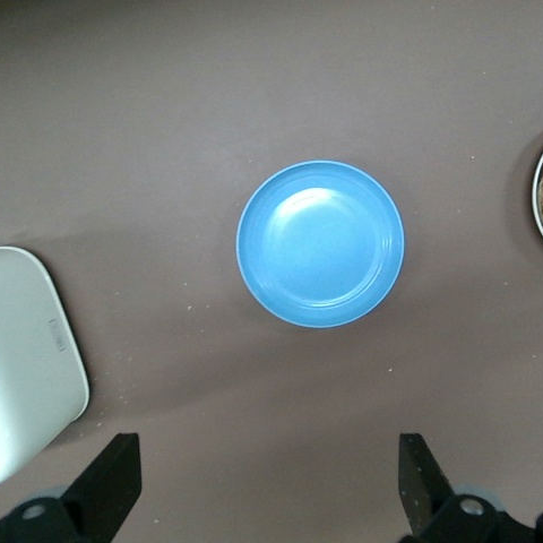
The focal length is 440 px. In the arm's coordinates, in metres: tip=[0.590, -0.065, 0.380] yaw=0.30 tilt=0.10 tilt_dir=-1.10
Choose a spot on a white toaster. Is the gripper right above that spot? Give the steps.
White toaster: pixel (9, 378)
Spot straight below the gripper: (285, 269)
Error right in the picture ≈ -0.262 m
Error up in the picture ≈ -0.077 m
Picture right, in the arm's axes = (cos(yaw), sin(yaw)) = (cos(0.30), sin(0.30)) = (0.955, 0.296)
Picture up, in the arm's axes = (-sin(yaw), cos(yaw)) = (-0.296, 0.955)
Move = error right × picture right + error up × picture up = -0.262 × (0.955, 0.296) + (-0.077) × (-0.296, 0.955) = (-0.227, -0.151) m
Goal = tip + move = (0.590, -0.065) + (-0.227, -0.151) = (0.363, -0.216) m
Distance to move = √((-0.227)² + (-0.151)²) = 0.273 m
Lined up (within 0.02 m)? 0.273 ≥ 0.02, so no
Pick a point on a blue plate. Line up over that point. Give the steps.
Blue plate: pixel (321, 229)
Spot straight below the gripper: (285, 269)
Error right in the picture ≈ 0.045 m
Error up in the picture ≈ 0.049 m
Picture right, in the arm's axes = (cos(yaw), sin(yaw)) = (cos(0.30), sin(0.30)) = (0.955, 0.296)
Picture up, in the arm's axes = (-sin(yaw), cos(yaw)) = (-0.296, 0.955)
Move = error right × picture right + error up × picture up = 0.045 × (0.955, 0.296) + 0.049 × (-0.296, 0.955) = (0.028, 0.060) m
Goal = tip + move = (0.590, -0.065) + (0.028, 0.060) = (0.618, -0.005) m
Distance to move = √(0.028² + 0.060²) = 0.066 m
Lined up already (within 0.02 m)? 0.066 ≥ 0.02, so no
